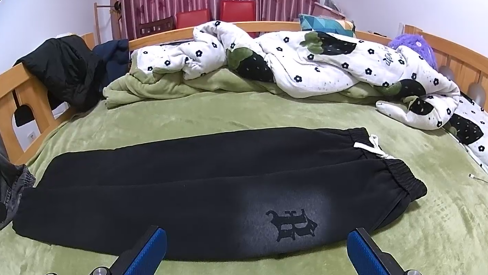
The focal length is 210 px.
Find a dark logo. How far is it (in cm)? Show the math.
Position in the image: (291, 221)
Edges: (274, 226), (315, 221)
Apparent size = √((315 − 274)² + (226 − 221)²) = 41 px
Physical size ≈ 6.1 cm
Depth = focal length × physical size ÷ apparent size = 210 × 6.1 ÷ 41 = 31.2 cm
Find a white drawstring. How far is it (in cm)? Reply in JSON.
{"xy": [374, 148], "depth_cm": 41.6}
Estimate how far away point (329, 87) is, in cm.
66.2
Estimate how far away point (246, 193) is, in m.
0.34
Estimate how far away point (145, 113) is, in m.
0.67
